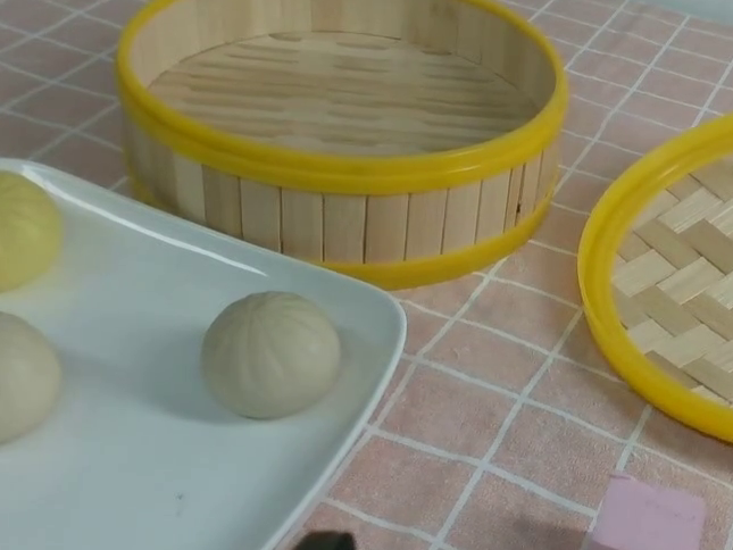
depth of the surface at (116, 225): 49 cm
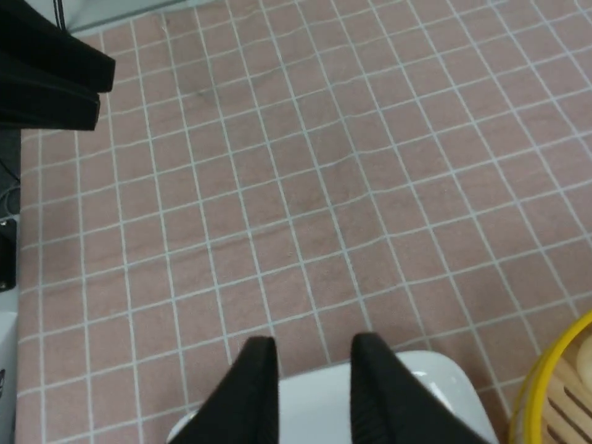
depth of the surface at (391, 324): 47 cm
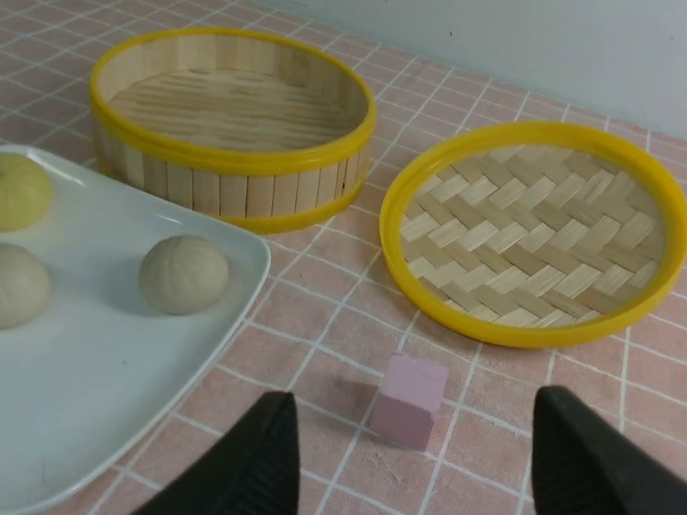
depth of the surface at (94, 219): 47 cm
